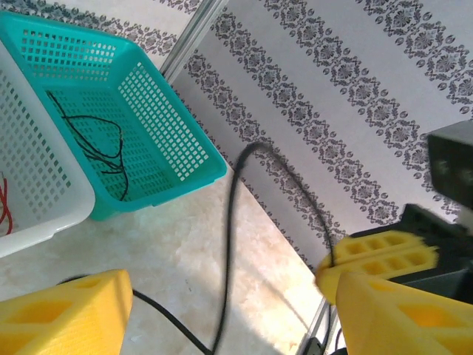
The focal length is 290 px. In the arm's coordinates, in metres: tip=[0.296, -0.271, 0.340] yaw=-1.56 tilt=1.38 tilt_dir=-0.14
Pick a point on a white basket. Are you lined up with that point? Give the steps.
White basket: pixel (52, 197)
Going straight down, the gripper lands: below the image
Gap right in the image ≈ -0.076 m
Gap up in the image ≈ 0.201 m
Image right, in the arm's axes = (cos(yaw), sin(yaw)) = (cos(-1.56), sin(-1.56)) = (0.011, -1.000)
Image up, in the arm's axes = (-sin(yaw), cos(yaw)) = (1.000, 0.011)
Move = gap right × image right + gap up × image up = -0.076 × (0.011, -1.000) + 0.201 × (1.000, 0.011) = (0.200, 0.078) m
Target = tip + move = (0.296, -0.271) + (0.200, 0.078) = (0.496, -0.193) m
Length of the move = √(0.200² + 0.078²) = 0.215 m
Lined up (within 0.02 m)? 0.215 ≥ 0.02, so no
